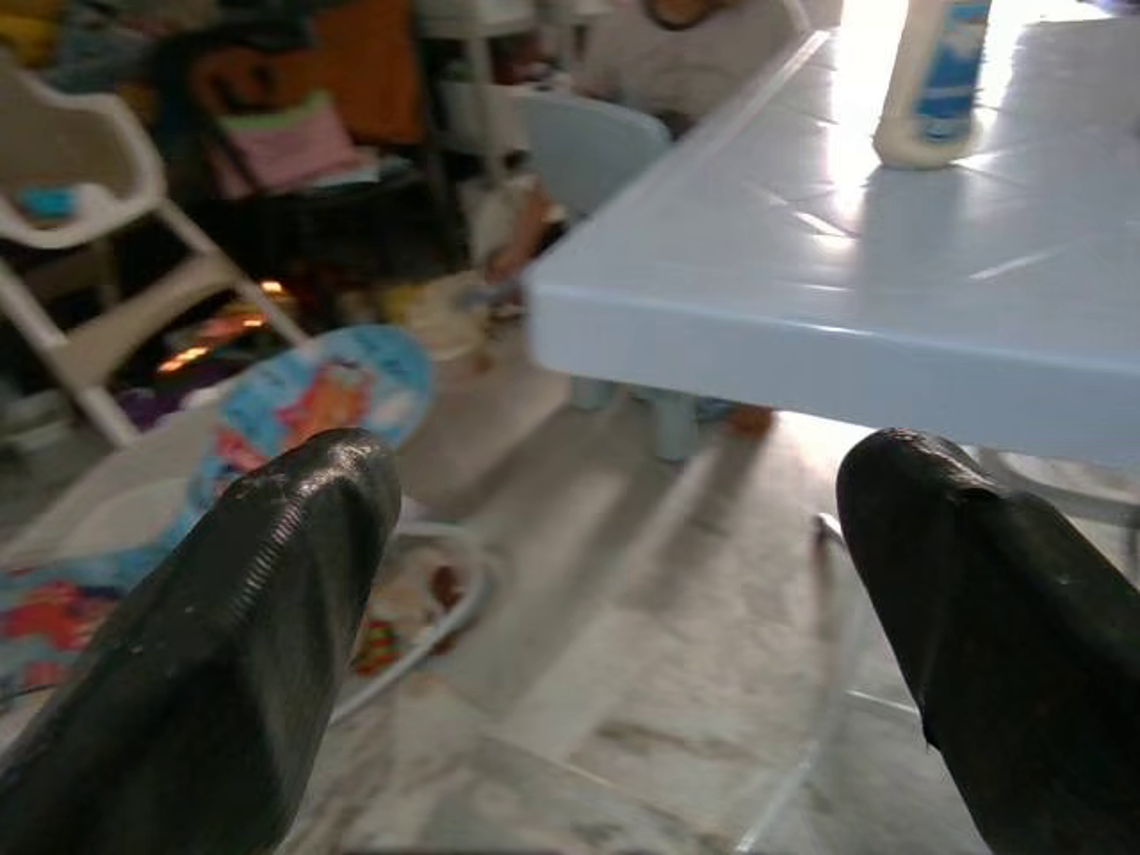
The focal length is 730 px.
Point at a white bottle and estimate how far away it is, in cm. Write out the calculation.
Position in the image: (923, 132)
Endpoints: (891, 77), (974, 88)
Size in pixels = √((974 − 891)² + (88 − 77)²) = 84 px
True size ≈ 4.2 cm
Distance from the camera = focal length × true size ÷ size in pixels = 730 × 4.2 ÷ 84 = 36.5 cm
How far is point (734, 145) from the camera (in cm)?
47.2
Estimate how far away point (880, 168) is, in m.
0.406
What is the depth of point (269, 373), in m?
1.099
